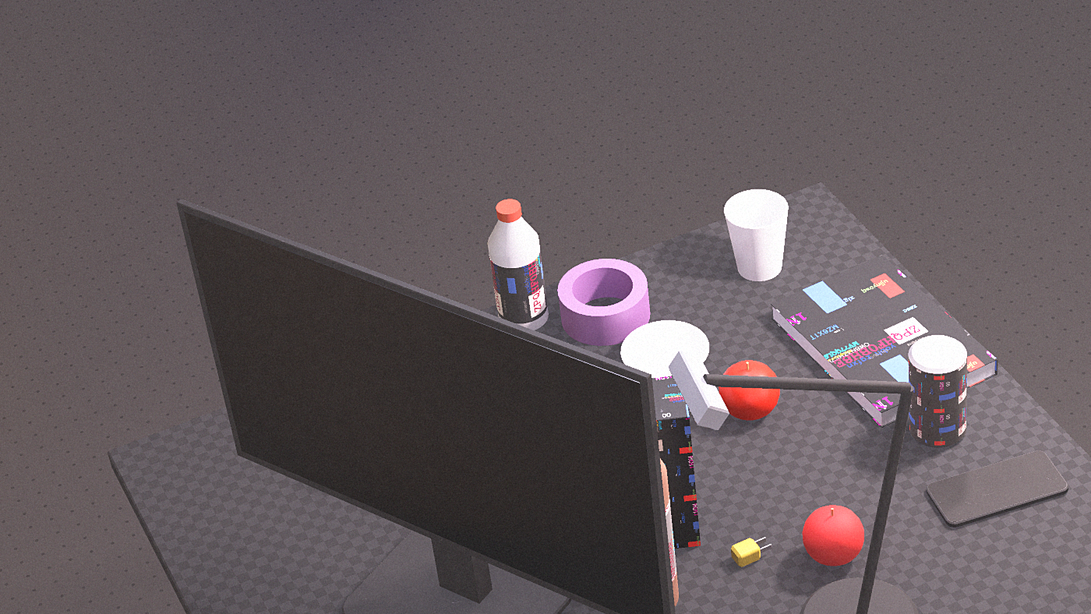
Question: What's the distance from my viewpoint to the spot at (823,322)? Measure in centimeters. Round it. Just the number.
Answer: 312

Question: distance from camera to the spot at (872,298)? Measure in centimeters. Round it. Just the number.
Answer: 315

Question: What distance separates the cup at (757,232) from the camera? Measure in centimeters. Round it. Just the number.
Answer: 317

Question: Checking: how far is the phone at (997,488) from my camera right now? Measure in centimeters. Round it. Just the number.
Answer: 290

Question: Please give distance of the plug at (748,551) from the cup at (757,232). Measure in centimeters. Round it. Just the number.
Answer: 49

Question: Is it the plug at (748,551) or the spot at (1042,17) that's farther from the camera?
Answer: spot at (1042,17)

Question: what depth is the can at (938,391) at
Measure in centimeters. Round it. Just the number.
Answer: 291

